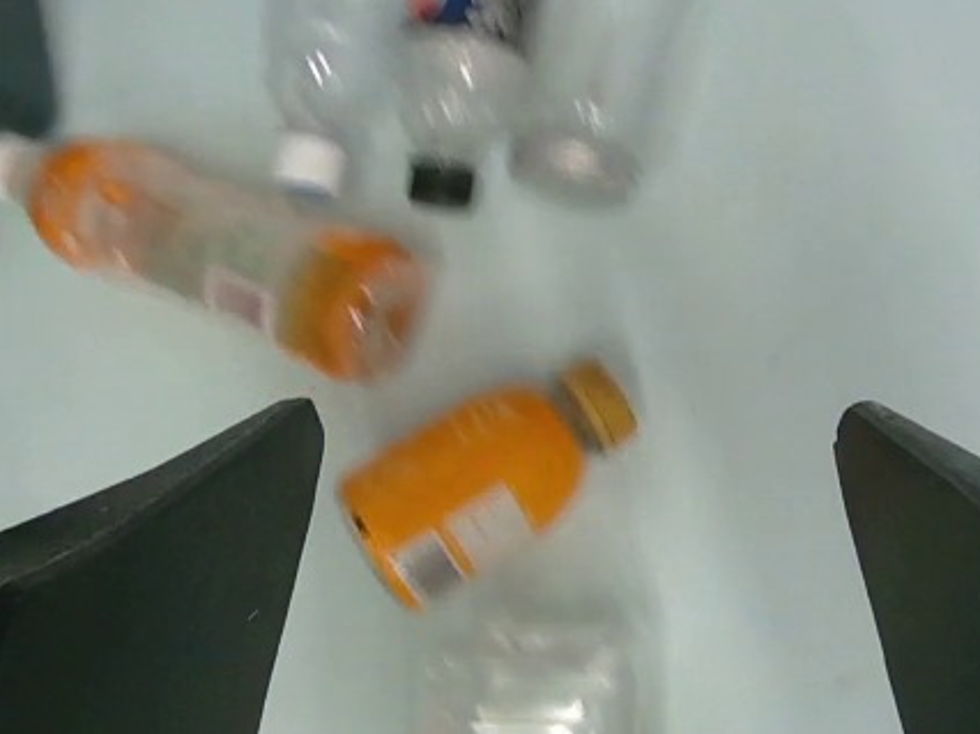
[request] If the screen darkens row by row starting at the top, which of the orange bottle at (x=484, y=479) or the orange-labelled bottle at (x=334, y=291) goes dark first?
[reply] The orange-labelled bottle
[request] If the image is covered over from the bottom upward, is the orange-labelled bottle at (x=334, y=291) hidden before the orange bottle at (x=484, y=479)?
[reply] No
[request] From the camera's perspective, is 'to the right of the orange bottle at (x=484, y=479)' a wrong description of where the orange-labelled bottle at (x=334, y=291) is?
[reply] Yes
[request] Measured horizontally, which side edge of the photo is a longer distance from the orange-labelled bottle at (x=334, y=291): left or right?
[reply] Right
